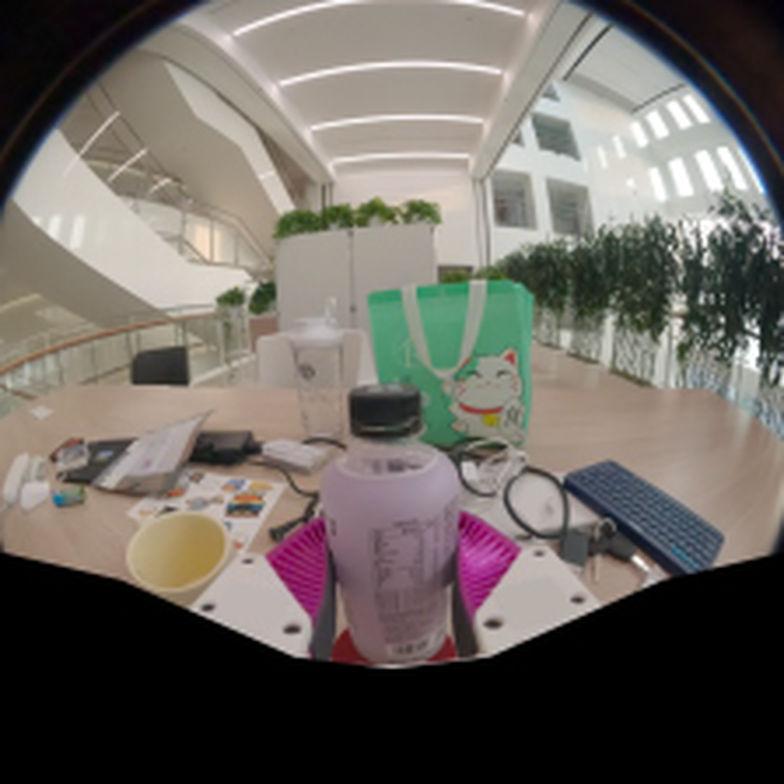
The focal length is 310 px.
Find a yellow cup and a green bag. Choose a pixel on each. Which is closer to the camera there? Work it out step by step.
Yellow cup: pixel (173, 551), depth ≈ 17.3 cm
Green bag: pixel (456, 351), depth ≈ 44.6 cm
Compare the depths: 17.3 < 44.6
Closer to the camera: yellow cup
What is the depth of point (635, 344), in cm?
221.3
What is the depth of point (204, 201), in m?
3.875
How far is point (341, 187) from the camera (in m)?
6.016
